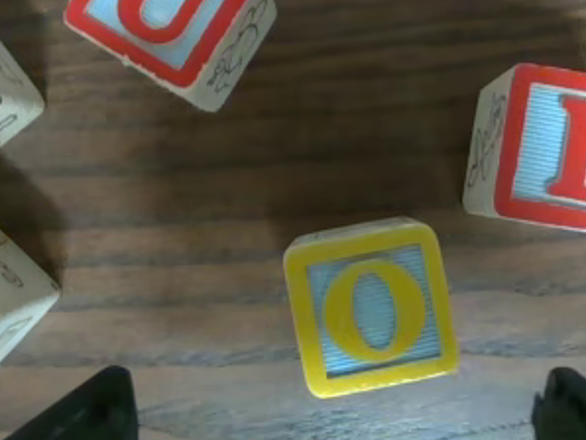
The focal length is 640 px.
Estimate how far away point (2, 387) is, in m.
0.152
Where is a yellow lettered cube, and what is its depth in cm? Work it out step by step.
Pixel: (368, 285)
Edge pixels: (355, 227), (387, 385)
Apparent span = sqrt((387 - 355)^2 + (385 - 227)^2) = 161 px
Real span ≈ 3.1 cm
Depth = focal length * real span / apparent span = 640 * 3.1 / 161 = 12.3 cm
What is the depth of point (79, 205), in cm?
15.3
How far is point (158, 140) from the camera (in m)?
0.153
